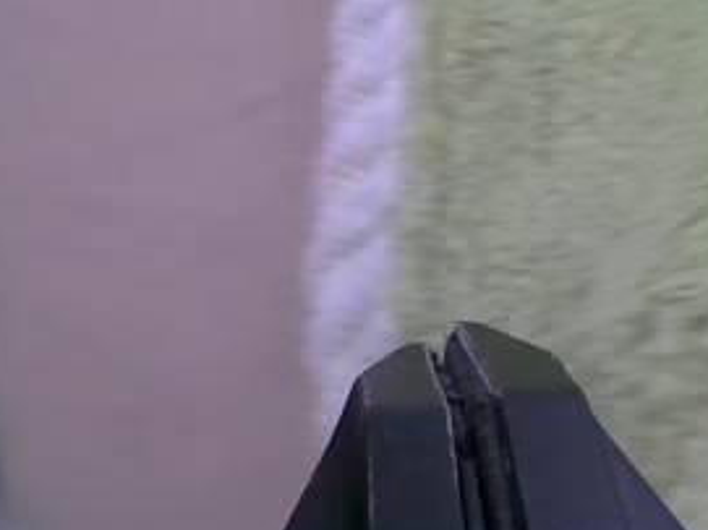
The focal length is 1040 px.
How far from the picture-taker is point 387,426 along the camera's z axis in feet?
0.24

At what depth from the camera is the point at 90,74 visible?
0.400 ft

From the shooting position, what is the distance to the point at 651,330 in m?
0.10

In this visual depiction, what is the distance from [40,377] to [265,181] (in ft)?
0.10

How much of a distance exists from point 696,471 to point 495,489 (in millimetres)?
32

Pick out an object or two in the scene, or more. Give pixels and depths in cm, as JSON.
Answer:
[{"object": "white edging", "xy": [364, 77], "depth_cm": 11.7}]

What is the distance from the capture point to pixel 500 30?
4.40 inches

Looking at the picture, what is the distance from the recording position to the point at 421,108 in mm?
114

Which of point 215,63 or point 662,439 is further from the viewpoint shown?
point 215,63

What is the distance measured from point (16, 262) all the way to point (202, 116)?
0.03 m

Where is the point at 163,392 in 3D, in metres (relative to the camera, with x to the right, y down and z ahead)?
(-0.019, 0.013, 0.105)

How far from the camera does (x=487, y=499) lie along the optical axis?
0.07m

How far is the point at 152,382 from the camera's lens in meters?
0.11

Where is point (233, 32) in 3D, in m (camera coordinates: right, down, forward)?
(-0.014, -0.027, 0.123)

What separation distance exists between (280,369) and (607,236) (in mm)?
35

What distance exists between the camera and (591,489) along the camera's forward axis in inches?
2.65
